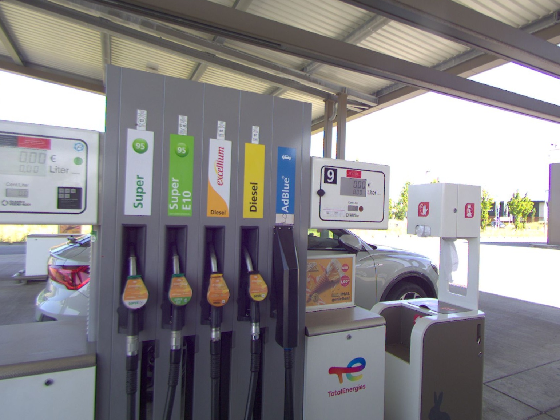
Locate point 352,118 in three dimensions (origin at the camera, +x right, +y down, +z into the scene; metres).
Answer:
(0.38, -0.46, 1.88)

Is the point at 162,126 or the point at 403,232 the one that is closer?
the point at 162,126

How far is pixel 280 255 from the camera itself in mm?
3357

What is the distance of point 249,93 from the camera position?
1.52 metres

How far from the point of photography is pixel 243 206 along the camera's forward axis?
1.69 metres

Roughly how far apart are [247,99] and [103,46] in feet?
1.87

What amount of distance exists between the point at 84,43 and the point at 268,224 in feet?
3.19

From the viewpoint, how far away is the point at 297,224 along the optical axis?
5.34 feet

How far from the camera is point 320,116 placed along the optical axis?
183 cm

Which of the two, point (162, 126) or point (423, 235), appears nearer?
point (162, 126)

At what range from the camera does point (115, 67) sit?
4.82 ft

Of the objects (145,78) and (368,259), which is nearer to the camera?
(145,78)

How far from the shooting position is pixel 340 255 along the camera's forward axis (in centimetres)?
365

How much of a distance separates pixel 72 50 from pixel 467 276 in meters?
8.96

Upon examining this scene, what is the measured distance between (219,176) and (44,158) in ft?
2.06

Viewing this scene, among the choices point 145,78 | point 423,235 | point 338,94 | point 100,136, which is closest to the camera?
point 100,136

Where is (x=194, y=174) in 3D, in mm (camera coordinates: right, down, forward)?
(-348, -137, 1466)

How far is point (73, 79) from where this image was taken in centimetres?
139

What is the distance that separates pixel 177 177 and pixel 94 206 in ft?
1.25

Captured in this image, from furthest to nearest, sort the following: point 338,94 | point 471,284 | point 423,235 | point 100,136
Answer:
point 471,284
point 423,235
point 338,94
point 100,136

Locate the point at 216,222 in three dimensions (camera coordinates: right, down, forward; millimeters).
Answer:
(-280, 53, 1590)

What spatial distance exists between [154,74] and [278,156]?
608 millimetres

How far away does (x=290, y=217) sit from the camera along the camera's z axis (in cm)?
164
